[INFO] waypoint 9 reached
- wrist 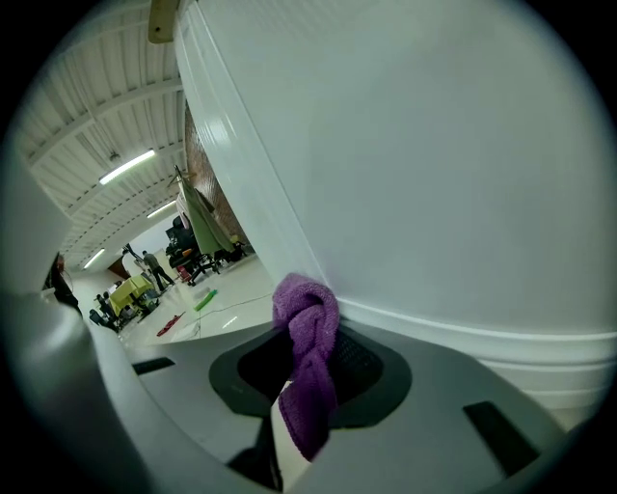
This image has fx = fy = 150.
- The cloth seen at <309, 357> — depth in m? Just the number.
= 0.08
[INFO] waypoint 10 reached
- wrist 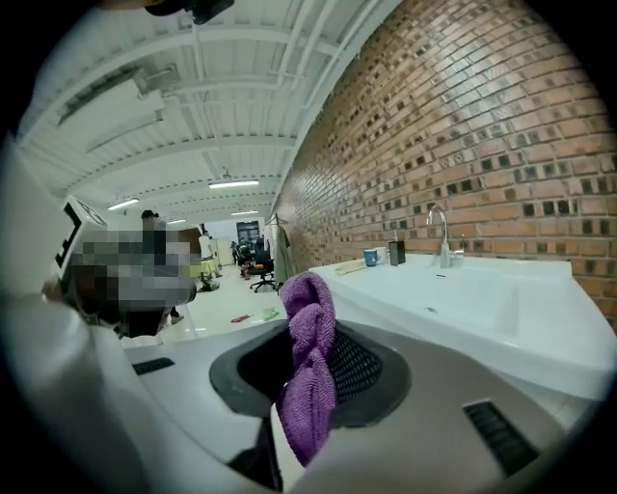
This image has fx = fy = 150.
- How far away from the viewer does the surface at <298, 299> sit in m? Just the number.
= 0.10
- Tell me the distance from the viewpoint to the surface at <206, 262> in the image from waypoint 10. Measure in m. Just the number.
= 3.07
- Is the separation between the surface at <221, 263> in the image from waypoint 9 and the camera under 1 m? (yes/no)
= No.
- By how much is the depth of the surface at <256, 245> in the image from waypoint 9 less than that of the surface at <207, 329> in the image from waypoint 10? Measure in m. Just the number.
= 1.32
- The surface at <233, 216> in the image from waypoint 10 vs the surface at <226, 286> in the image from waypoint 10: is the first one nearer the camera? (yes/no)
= No.
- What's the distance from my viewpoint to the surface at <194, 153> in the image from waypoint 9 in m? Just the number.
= 1.65
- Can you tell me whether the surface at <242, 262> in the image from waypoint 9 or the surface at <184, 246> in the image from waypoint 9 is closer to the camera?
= surface at <242, 262> in the image from waypoint 9
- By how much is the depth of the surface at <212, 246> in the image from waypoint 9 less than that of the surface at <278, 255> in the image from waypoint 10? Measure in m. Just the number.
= 0.96
